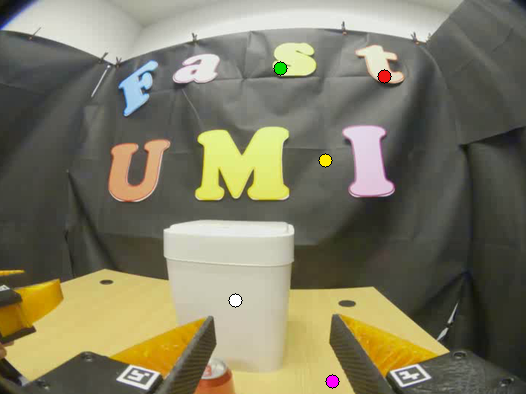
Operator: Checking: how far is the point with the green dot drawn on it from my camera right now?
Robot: 90.3 cm.
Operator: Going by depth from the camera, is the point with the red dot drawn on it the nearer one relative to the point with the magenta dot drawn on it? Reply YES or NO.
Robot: NO
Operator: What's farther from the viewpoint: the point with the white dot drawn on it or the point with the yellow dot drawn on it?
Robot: The farther one is the point with the yellow dot drawn on it.
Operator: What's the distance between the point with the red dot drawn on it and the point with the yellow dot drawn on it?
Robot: 51.3 cm or so.
